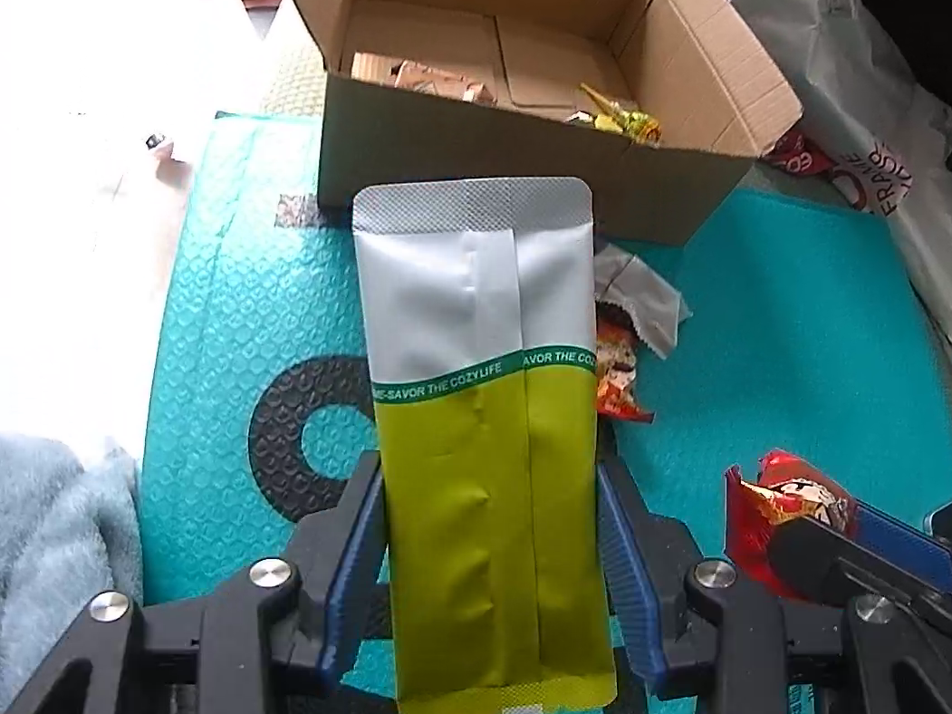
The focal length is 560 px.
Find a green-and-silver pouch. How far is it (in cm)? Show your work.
Position in the image: (479, 398)
Endpoints: (380, 458), (595, 444)
Span in pixels = sqrt((595 - 380)**2 + (458 - 444)**2) = 215 px
True span ~ 4.4 cm
Depth = focal length * true span / span in pixels = 560 * 4.4 / 215 = 11.5 cm
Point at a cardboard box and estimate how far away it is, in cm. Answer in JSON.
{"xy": [518, 75], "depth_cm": 38.1}
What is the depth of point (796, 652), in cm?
6.2
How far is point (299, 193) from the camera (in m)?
0.286
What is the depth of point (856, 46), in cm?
37.7
